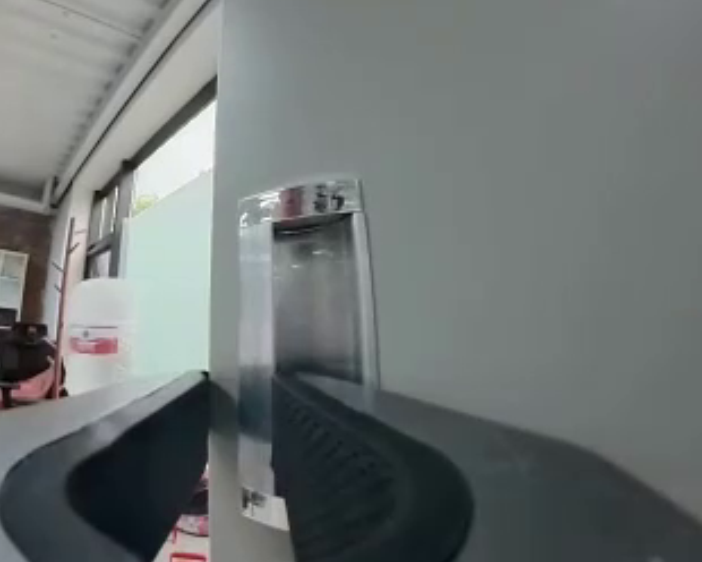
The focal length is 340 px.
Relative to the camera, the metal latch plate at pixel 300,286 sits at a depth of 0.11m.
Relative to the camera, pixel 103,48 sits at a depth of 1.42m.
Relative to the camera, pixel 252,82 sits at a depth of 0.12m.
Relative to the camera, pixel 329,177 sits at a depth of 0.11m.
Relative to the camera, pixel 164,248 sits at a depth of 1.89m.
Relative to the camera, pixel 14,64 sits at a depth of 1.23m.
